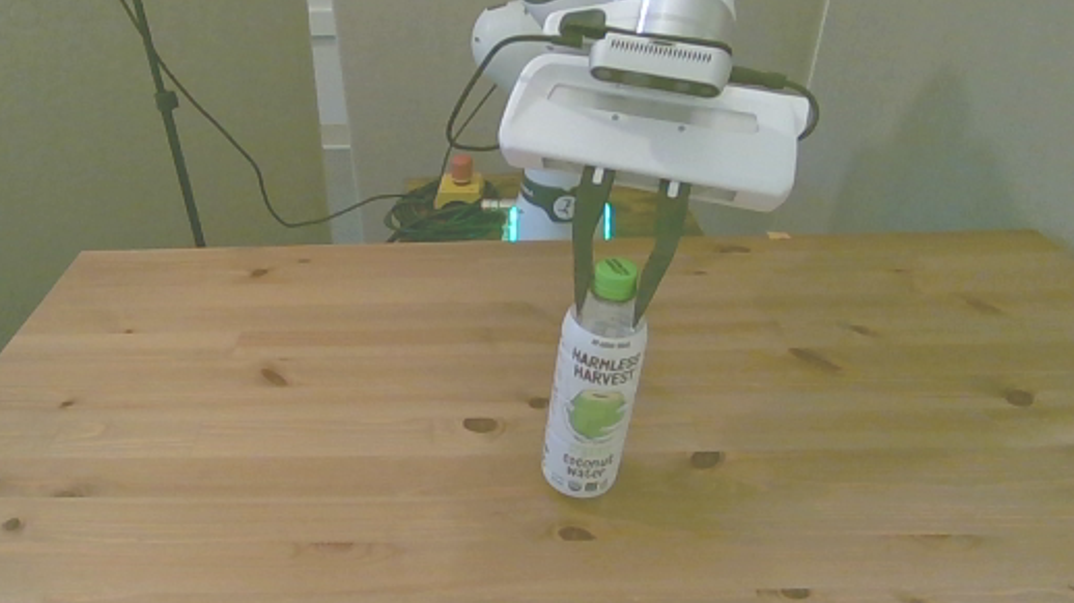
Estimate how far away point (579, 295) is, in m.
0.541
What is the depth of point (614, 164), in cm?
55.3
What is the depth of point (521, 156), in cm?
57.9
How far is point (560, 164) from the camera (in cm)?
58.9
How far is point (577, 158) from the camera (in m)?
0.559
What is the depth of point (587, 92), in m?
0.570
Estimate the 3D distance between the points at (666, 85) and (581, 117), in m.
0.059
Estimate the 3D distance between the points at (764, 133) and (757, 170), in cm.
2.7
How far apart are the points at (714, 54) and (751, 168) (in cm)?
8.2
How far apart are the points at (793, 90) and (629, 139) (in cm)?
11.8
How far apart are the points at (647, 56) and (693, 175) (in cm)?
8.7
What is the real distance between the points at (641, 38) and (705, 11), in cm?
4.6
